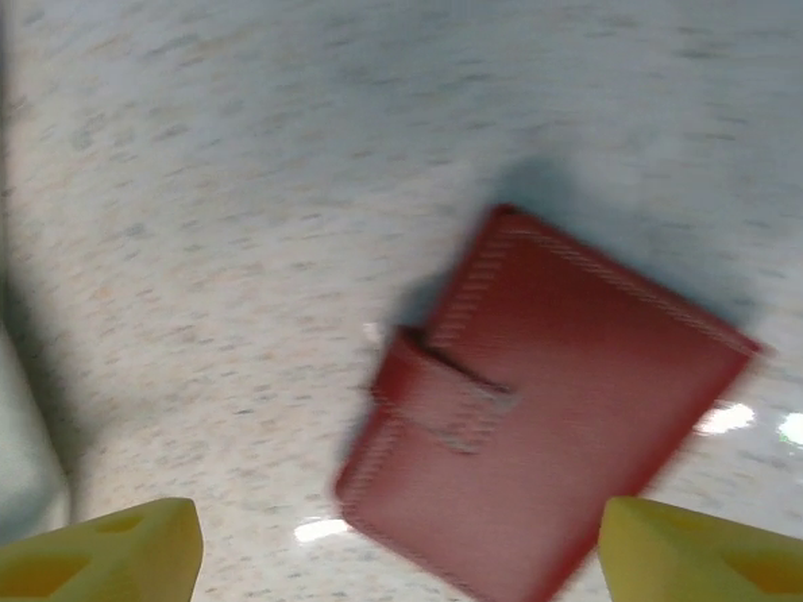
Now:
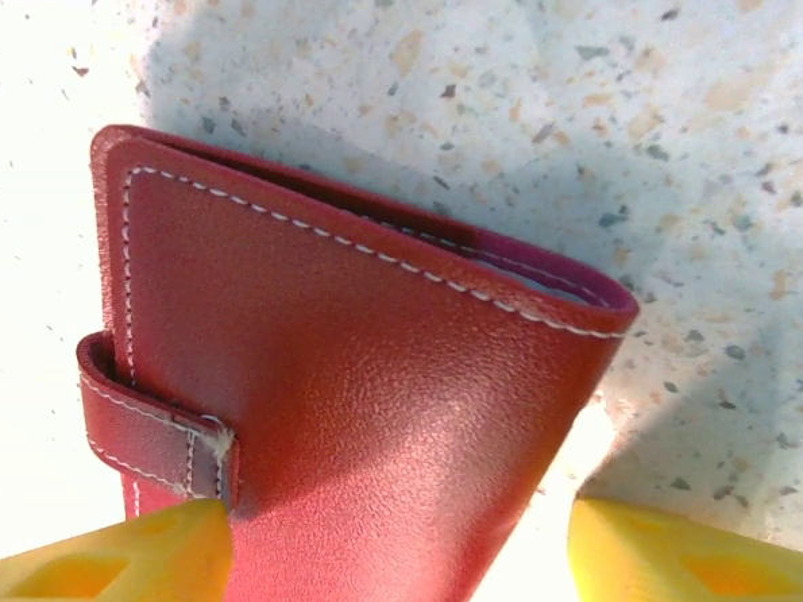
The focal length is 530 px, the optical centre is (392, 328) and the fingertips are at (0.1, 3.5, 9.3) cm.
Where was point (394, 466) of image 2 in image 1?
[620, 422]
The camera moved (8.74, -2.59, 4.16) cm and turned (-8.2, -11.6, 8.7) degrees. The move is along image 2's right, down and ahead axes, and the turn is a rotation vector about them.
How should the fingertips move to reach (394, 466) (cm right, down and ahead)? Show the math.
Same point in image 1: (620, 422)
Lens distortion: small
Corrected for the turn = (620, 422) rotated by (8.2, 11.6, -8.7) degrees = (765, 304)
Disparity in x = 765 - 394 = 371 px
Pixels from centre = 765 - 392 = 373 px
Depth = (focal length · move right - pixels from centre · move ahead) / disparity = (530 · 8.74 - 373 · 4.16) / 371 = (4632.2 - 1551.68) / 371 = 3080.52 / 371 = 8.3 cm
Right of the camera = (x - centre x) · depth / focal length = (394 - 392) · 8.3 / 530 = 0.0 cm
Down from the camera = (y - centre y) · depth / focal length = (466 - 328) · 8.3 / 530 = 2.2 cm
From the fingertips = (right, down, depth) - fingertips = (0.0, 2.2, 8.3) - (0.1, 3.5, 9.3) = (-0.1, -1.3, -1.0) cm
Would closing now pinch that exact spot? maybe
